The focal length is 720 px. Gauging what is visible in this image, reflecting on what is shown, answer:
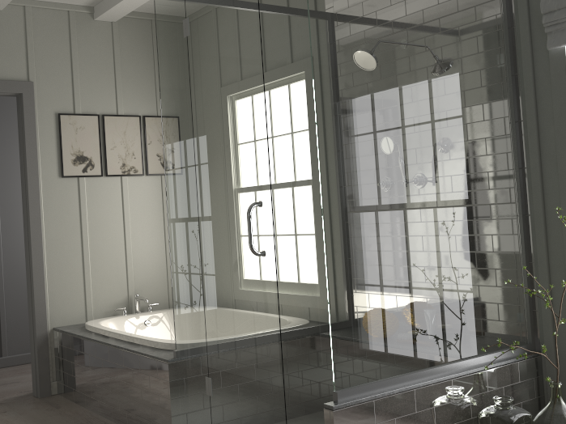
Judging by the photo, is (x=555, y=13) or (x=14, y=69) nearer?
(x=555, y=13)

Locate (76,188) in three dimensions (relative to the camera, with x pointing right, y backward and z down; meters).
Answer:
(-1.49, -5.06, -0.17)

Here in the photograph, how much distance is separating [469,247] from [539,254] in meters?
0.39

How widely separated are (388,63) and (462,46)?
48cm

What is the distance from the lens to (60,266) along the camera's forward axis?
195 inches

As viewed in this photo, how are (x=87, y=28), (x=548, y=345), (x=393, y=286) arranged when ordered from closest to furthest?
1. (x=393, y=286)
2. (x=548, y=345)
3. (x=87, y=28)

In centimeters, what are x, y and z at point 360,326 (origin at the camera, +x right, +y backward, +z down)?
(29, -276, 43)

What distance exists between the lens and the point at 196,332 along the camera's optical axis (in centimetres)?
345

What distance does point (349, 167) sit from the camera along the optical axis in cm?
276

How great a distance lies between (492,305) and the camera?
10.6 ft

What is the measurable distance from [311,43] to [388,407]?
1.40 metres

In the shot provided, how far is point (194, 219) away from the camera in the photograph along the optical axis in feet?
11.2

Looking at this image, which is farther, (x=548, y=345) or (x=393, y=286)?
(x=548, y=345)

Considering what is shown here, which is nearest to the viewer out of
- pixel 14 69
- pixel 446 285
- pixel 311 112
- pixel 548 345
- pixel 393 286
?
pixel 311 112

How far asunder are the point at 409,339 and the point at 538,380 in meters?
0.82

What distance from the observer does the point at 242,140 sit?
306 cm

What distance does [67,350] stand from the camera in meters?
4.71

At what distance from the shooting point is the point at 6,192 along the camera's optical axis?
602 centimetres

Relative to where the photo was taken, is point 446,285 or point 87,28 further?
point 87,28

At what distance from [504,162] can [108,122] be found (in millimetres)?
2996

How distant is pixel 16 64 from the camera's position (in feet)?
15.8

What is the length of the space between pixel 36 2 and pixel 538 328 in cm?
385

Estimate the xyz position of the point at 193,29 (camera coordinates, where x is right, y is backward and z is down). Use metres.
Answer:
(-0.42, -3.33, -0.86)
